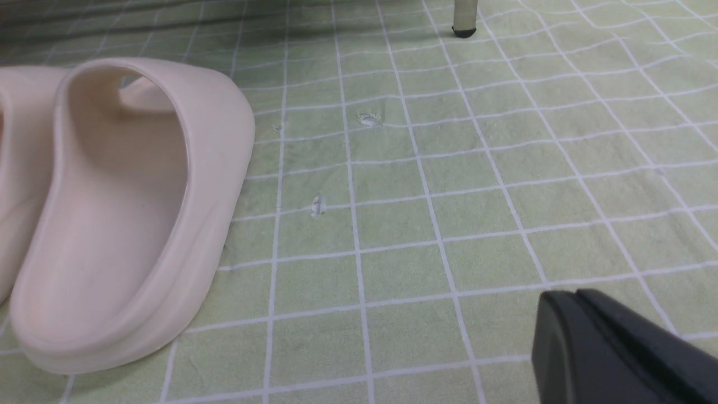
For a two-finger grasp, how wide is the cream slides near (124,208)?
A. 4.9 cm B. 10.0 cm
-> B. 10.0 cm
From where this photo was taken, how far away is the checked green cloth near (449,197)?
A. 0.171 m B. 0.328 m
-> B. 0.328 m
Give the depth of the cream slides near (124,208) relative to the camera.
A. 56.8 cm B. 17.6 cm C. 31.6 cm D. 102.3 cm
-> C. 31.6 cm
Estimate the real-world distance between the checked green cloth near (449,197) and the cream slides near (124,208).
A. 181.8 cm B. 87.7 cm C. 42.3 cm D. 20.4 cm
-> D. 20.4 cm
